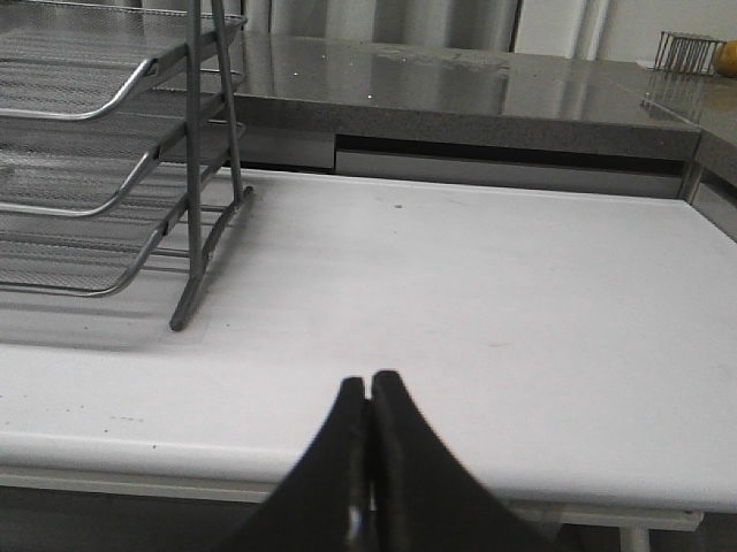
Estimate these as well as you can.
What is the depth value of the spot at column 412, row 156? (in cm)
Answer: Relative to the camera, the spot at column 412, row 156 sits at a depth of 72.9 centimetres.
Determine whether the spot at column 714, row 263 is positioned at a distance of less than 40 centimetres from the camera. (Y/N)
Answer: N
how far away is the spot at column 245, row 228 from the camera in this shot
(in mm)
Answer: In this image, the depth of the spot at column 245, row 228 is roughly 588 millimetres.
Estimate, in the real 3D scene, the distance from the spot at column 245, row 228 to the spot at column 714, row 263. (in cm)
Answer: Going straight from the spot at column 245, row 228 to the spot at column 714, row 263 covers 48.7 centimetres.
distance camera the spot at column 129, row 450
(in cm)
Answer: The range from the camera to the spot at column 129, row 450 is 33.0 centimetres.
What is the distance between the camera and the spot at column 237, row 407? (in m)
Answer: From where the picture was taken, the spot at column 237, row 407 is about 0.363 metres away.
